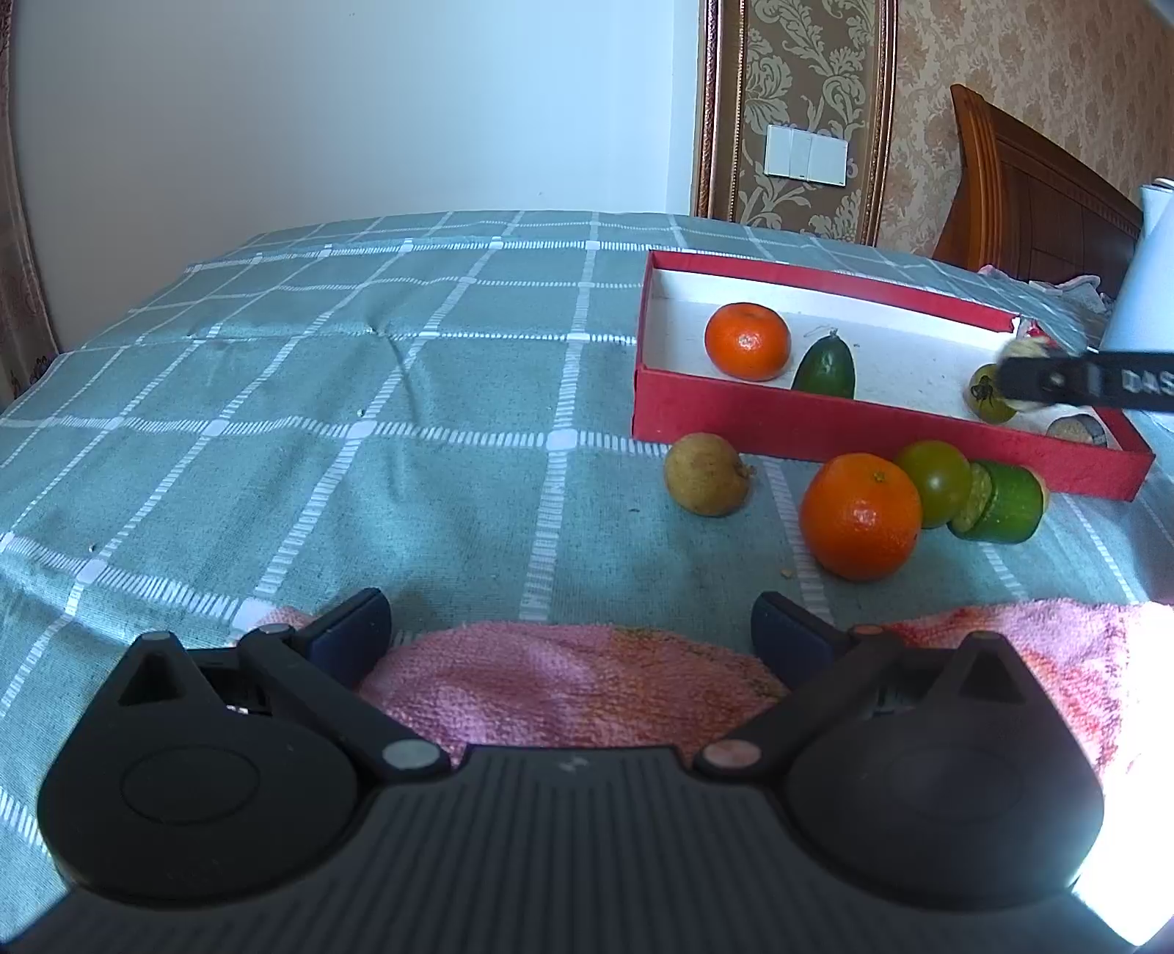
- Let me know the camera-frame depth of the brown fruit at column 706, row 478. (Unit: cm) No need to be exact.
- Approximately 18 cm.
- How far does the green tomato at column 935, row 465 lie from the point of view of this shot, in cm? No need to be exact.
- Approximately 17 cm.
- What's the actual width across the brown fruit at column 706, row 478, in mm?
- I'd say 27 mm.
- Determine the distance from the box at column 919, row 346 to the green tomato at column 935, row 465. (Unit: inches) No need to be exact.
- Estimated: 8 in.
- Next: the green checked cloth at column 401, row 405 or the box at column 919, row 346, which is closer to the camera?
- The green checked cloth is nearer.
